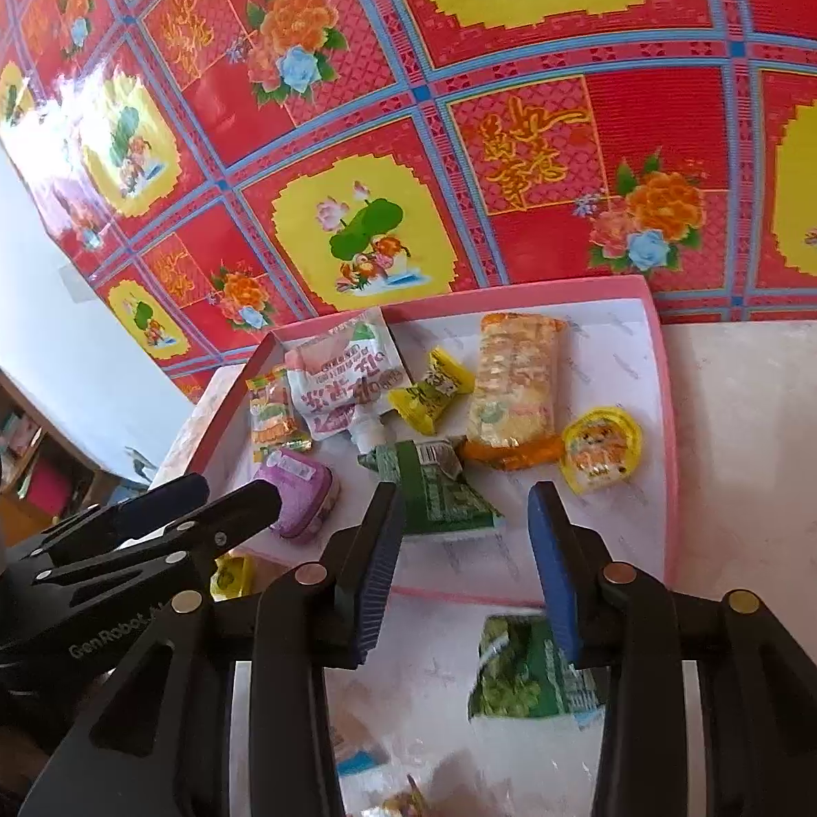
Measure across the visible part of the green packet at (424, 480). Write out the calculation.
Physical size ~ 4.9 cm
Edge pixels: (399, 442), (462, 537)
Size in the image = sqrt((462 - 399)**2 + (537 - 442)**2) = 114 px
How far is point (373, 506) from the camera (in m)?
0.103
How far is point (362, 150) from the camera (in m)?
0.191
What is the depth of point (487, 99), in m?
0.160
